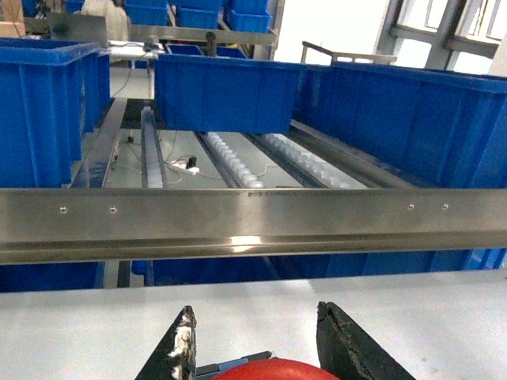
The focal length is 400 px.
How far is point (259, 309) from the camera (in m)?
0.58
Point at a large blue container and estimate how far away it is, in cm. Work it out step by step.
Location: (204, 93)
Opposite edges: (156, 90), (293, 100)
Apparent size = √((293 - 156)² + (100 - 90)²) = 137 px
True size ≈ 32.5 cm
Depth = focal length × true size / apparent size = 400 × 32.5 / 137 = 94.9 cm
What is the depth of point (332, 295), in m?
0.62
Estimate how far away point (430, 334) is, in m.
0.58
